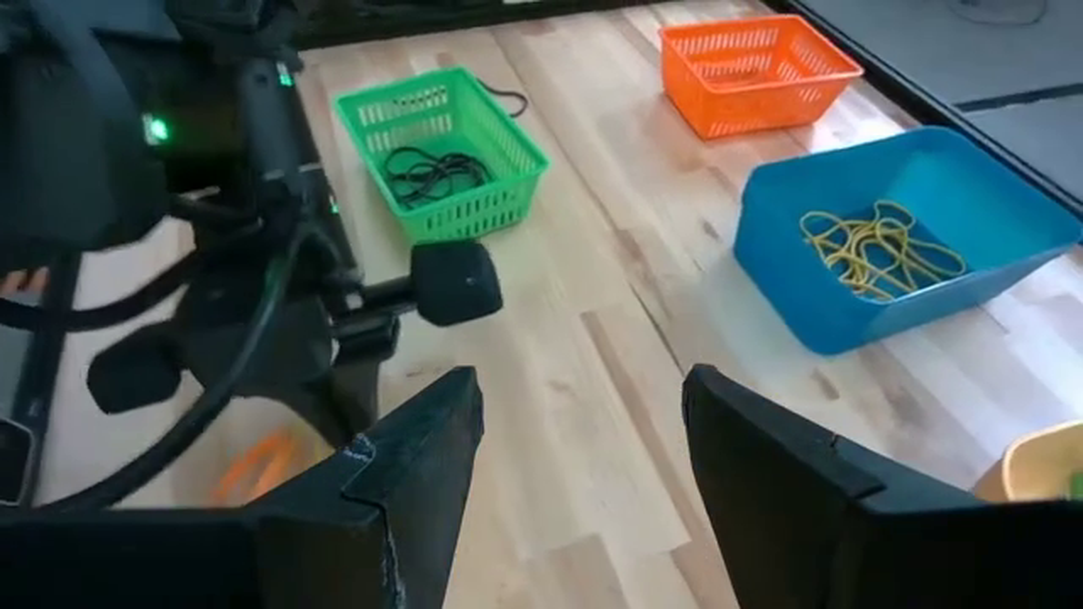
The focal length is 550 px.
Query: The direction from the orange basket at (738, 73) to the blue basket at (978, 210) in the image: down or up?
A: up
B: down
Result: B
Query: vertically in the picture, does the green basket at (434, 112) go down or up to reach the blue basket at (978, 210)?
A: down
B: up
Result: A
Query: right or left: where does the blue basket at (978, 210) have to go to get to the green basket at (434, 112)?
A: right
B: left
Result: B
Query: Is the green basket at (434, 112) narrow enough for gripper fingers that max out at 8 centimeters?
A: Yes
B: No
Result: B
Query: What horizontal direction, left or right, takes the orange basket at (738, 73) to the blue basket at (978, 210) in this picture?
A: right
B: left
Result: A
